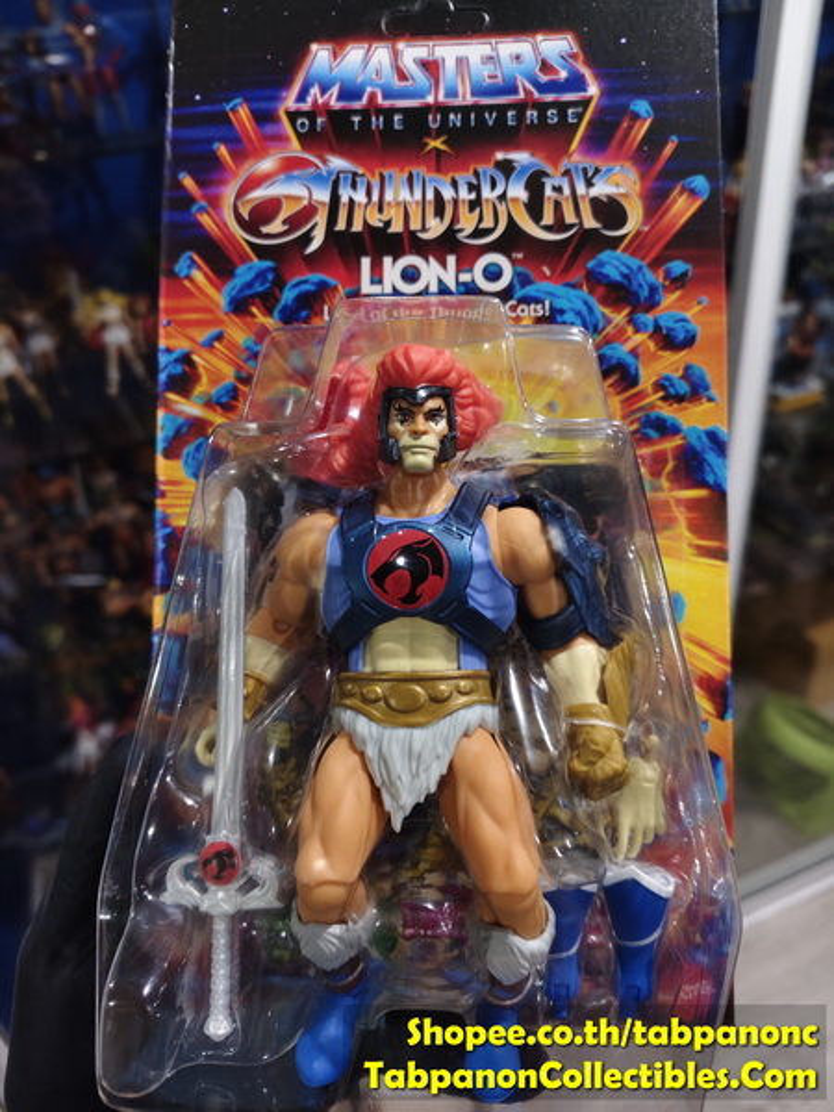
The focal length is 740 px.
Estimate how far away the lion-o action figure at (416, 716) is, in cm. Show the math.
Opposite edges: (420, 343), (509, 1020)
Real size ≈ 14.8 cm
Apparent size = √((509 - 420)² + (1020 - 343)²) = 683 px
Depth = focal length × real size / apparent size = 740 × 14.8 / 683 = 16.0 cm
